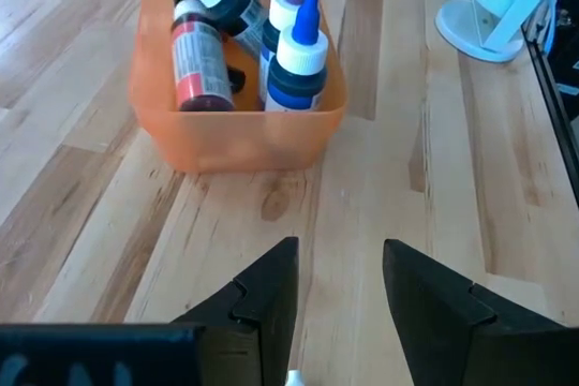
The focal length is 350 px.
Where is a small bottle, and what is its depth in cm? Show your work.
Position in the image: (202, 80)
Endpoints: (174, 57), (222, 53)
Span in pixels = √((222 - 174)² + (57 - 53)²) = 48 px
True span ≈ 3.1 cm
Depth = focal length × true span / span in pixels = 350 × 3.1 / 48 = 22.6 cm
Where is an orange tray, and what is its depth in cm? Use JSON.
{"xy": [247, 139], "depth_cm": 21.3}
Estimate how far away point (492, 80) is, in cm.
36.8
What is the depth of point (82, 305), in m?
0.188
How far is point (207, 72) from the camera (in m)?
0.218
